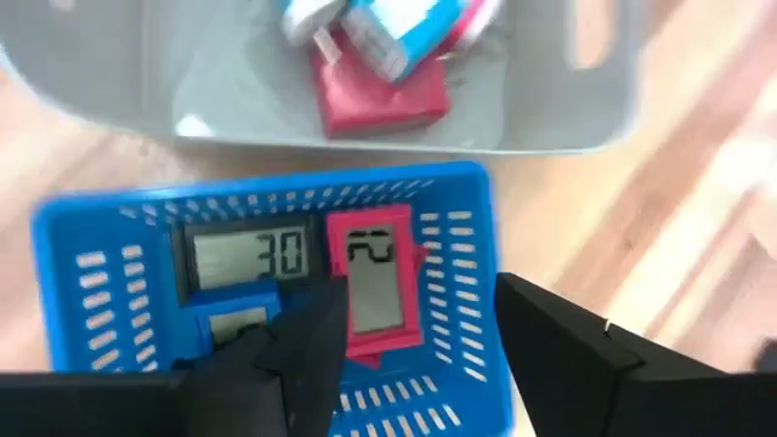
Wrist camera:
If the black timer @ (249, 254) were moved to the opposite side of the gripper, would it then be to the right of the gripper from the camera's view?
Yes
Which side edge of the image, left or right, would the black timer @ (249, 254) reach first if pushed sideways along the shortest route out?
Left
